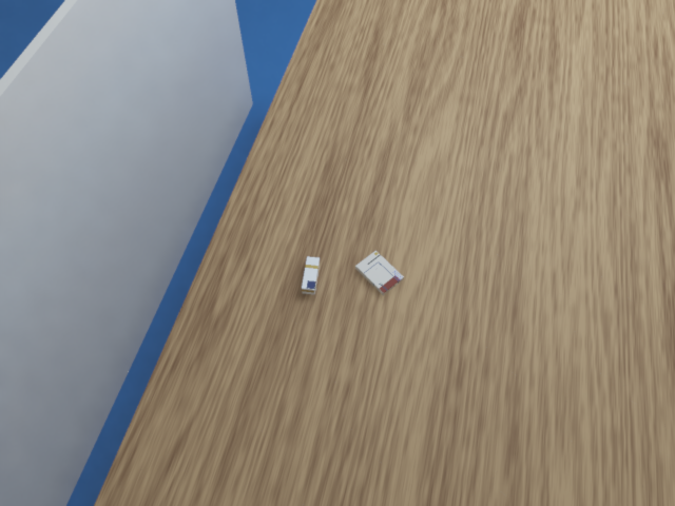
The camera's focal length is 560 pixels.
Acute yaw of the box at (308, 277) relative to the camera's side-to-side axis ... 83 degrees
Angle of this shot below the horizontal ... 59 degrees
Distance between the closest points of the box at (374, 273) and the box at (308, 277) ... 60mm
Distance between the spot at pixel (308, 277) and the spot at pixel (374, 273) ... 110mm
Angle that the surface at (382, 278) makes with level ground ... 0 degrees
